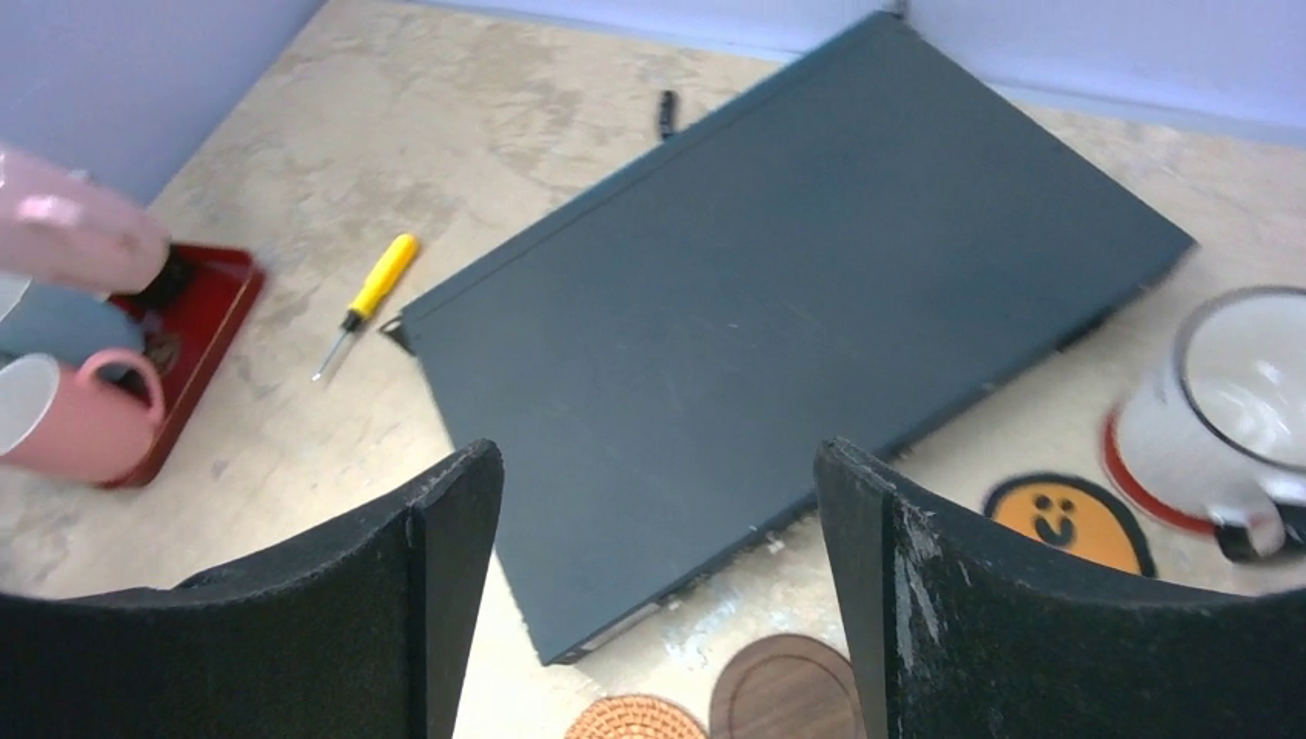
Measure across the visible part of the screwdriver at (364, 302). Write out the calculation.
Actual size ≈ 14.2 cm
Edges: (315, 371), (412, 236)
Size in the image = sqrt((412 - 315)^2 + (371 - 236)^2) = 166 px
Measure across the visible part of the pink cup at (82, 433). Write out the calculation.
Actual size ≈ 9.2 cm
Edges: (82, 365), (82, 481)
Size in the image = 481 - 365 = 116 px
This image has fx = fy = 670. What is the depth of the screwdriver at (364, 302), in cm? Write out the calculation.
Depth = focal length * actual size / size in the image = 670 * 14.2 / 166 = 57.3 cm
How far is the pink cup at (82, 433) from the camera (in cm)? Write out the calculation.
Depth = focal length * actual size / size in the image = 670 * 9.2 / 116 = 53.1 cm
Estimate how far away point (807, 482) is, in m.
0.375
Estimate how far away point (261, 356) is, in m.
0.589
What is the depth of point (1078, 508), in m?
0.372
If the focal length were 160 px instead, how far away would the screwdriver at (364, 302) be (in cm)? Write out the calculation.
Depth = focal length * actual size / size in the image = 160 * 14.2 / 166 = 13.7 cm
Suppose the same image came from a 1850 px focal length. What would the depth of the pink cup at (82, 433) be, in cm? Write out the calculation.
Depth = focal length * actual size / size in the image = 1850 * 9.2 / 116 = 146.7 cm
